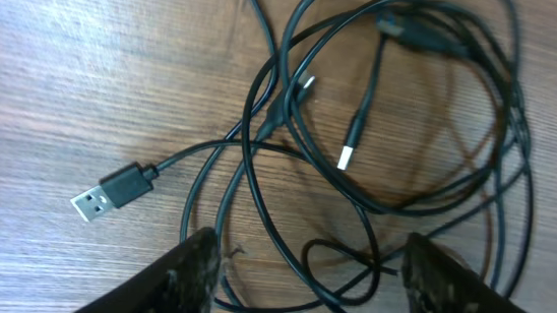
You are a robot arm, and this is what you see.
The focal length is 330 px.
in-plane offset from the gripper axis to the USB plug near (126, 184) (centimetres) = left: 9 / down: 2
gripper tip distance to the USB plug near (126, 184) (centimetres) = 11
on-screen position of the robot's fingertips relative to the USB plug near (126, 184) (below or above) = below
